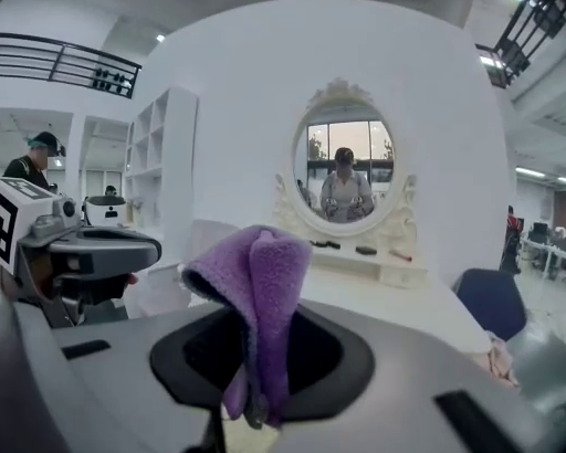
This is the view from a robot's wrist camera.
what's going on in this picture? a gripper holds a fuzzy purple cloth in front of a white dressing table with an ornate mirror, in a big white room with a few people around.
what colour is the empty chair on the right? dark blue
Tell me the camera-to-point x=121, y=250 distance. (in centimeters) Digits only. 10.2
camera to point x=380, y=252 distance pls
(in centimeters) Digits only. 63.0
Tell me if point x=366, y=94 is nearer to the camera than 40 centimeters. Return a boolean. False
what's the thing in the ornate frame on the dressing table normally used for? it's for looking at your reflection, like when doing your hair or makeup.
